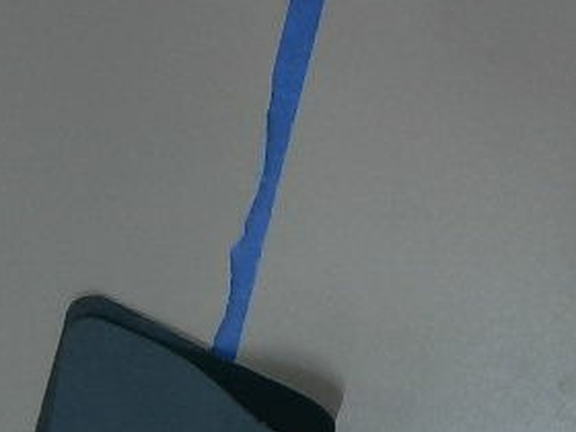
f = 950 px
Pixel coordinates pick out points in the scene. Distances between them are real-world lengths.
- I want to know how far the spot at <52, 311> is from the spot at <406, 70>. No need to be exact.
- 15 cm
- Check whether the distance from the camera to the spot at <346, 29> is below 20 cm. Answer yes or no.
- no
- What depth would a depth sensor at the camera report for the spot at <208, 122>? No need to be exact.
- 29 cm
- What depth would a depth sensor at the camera report for the spot at <406, 70>? No need to be exact.
- 26 cm
- Is the spot at <410, 365> less than 20 cm out from the lens? Answer yes or no.
- no
- Find the real distance, not the image one, between the spot at <410, 365> and the spot at <284, 334>. No need to be exact.
- 4 cm
- how far apart the spot at <346, 29> and the spot at <208, 122>
No need to be exact.
- 5 cm
